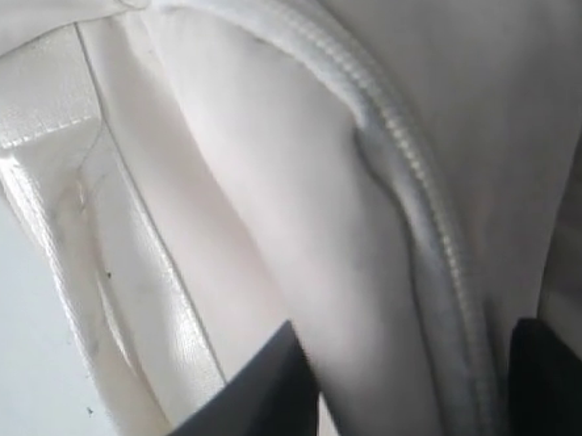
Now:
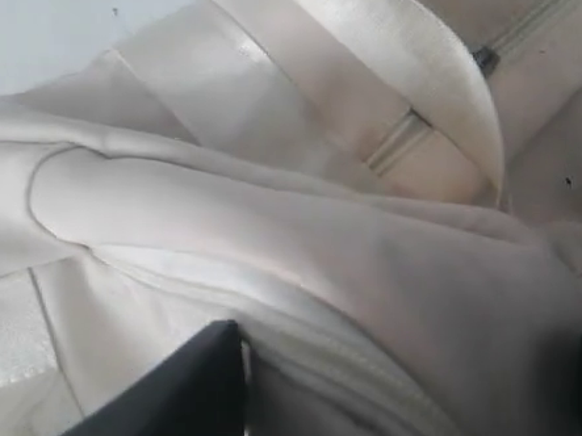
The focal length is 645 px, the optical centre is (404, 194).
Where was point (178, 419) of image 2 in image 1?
on the gripper
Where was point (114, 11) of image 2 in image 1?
out of view
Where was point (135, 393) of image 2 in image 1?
on the gripper
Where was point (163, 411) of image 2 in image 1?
on the gripper
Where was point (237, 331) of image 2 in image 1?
on the gripper
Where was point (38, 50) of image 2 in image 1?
out of view
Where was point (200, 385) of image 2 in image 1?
on the gripper
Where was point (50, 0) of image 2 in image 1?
out of view
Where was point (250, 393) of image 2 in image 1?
on the gripper
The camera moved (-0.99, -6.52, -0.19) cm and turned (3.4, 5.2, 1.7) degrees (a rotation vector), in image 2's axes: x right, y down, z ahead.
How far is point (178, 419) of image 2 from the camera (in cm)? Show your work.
Match in image 1: it moves with the camera, so can't triangulate
Depth by eye ≈ 8.8 cm
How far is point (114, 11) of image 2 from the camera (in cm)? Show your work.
Match in image 1: out of view, so can't triangulate
Depth by eye ≈ 27.7 cm
